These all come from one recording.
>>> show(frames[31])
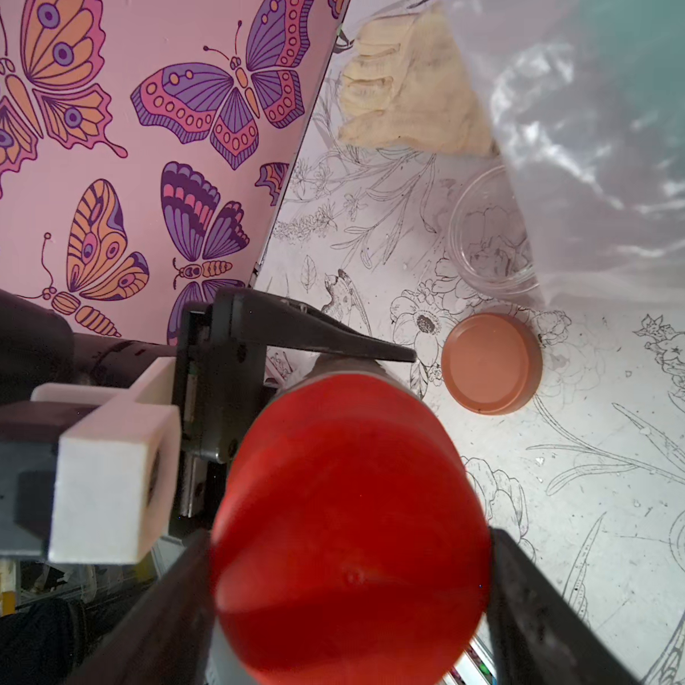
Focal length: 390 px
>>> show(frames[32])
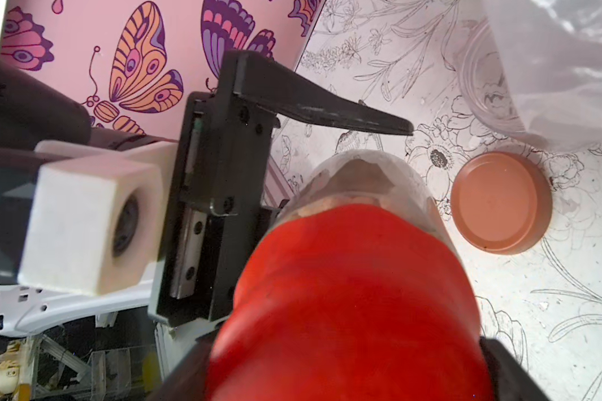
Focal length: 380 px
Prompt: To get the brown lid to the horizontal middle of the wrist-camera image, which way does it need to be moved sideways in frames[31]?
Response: left

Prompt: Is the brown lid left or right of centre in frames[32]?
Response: right

